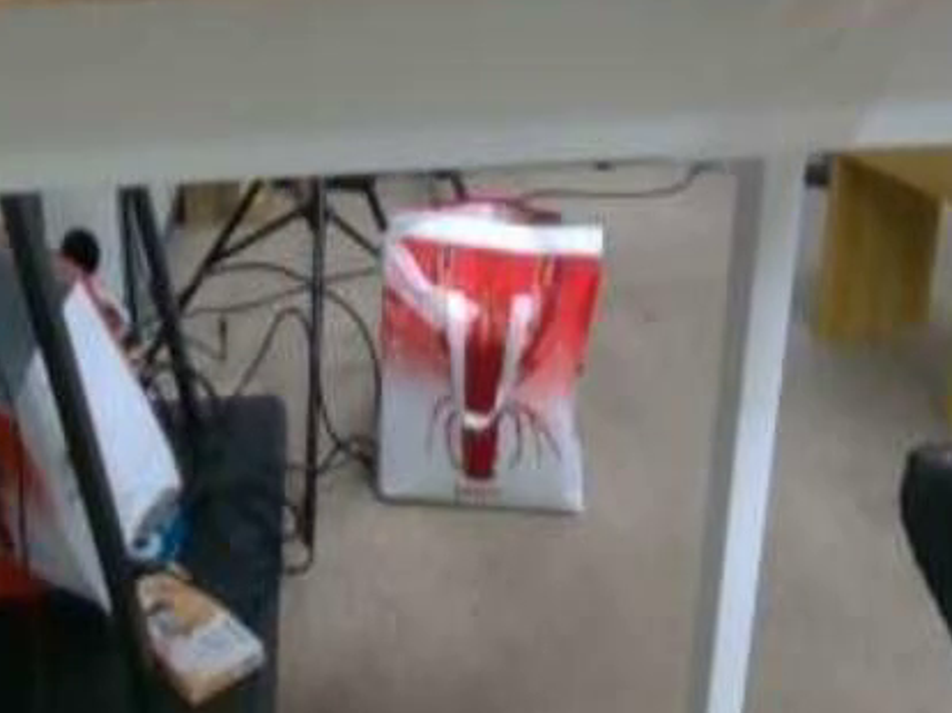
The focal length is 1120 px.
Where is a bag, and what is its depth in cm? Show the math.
Location: (490, 279)
Opposite edges: (383, 346), (582, 361)
Size in pixels = √((582 − 383)² + (361 − 346)²) = 200 px
Actual size ≈ 26.8 cm
Depth = focal length × actual size / size in pixels = 1120 × 26.8 / 200 = 150.1 cm
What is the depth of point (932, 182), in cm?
172.7
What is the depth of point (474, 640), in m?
1.347
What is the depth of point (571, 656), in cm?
131.7
